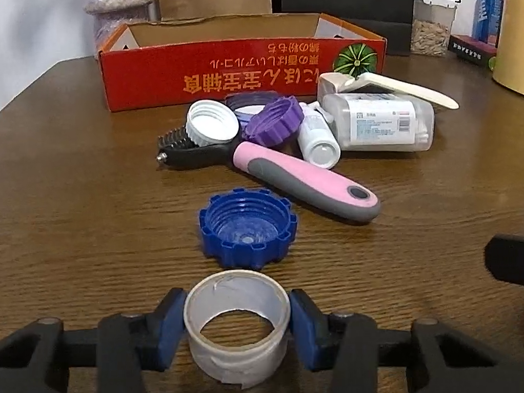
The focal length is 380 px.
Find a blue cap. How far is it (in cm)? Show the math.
Location: (247, 234)
Opposite edges: (199, 226), (296, 231)
Span in pixels = sqrt((296 - 199)^2 + (231 - 226)^2) = 97 px
True span ≈ 5.2 cm
Distance = focal length * true span / span in pixels = 380 * 5.2 / 97 = 20.4 cm
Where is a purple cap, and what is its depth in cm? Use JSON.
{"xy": [275, 120], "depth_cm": 29.2}
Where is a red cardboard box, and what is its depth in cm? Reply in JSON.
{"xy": [241, 79], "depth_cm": 40.3}
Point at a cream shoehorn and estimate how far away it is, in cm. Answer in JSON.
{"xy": [397, 87], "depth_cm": 31.2}
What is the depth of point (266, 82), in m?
0.409
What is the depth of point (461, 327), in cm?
16.4
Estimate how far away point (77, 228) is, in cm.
23.8
